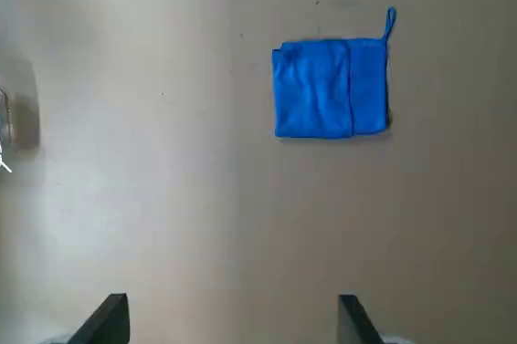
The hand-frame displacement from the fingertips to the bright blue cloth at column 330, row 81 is 121 mm right, 150 mm up and 401 mm forward.
